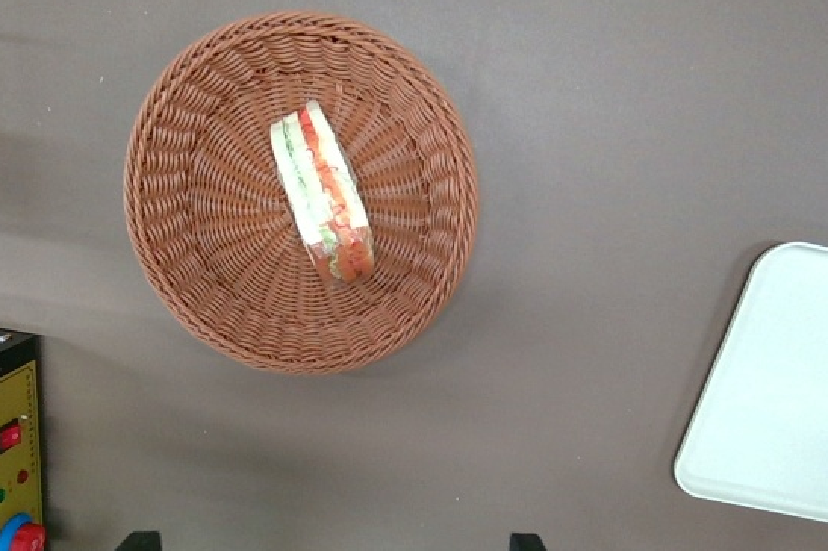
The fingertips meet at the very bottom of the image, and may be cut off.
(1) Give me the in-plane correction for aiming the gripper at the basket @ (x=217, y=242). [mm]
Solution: I'd say 139 millimetres left and 89 millimetres up.
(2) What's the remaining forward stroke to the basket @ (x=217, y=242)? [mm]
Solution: 396 millimetres ahead.
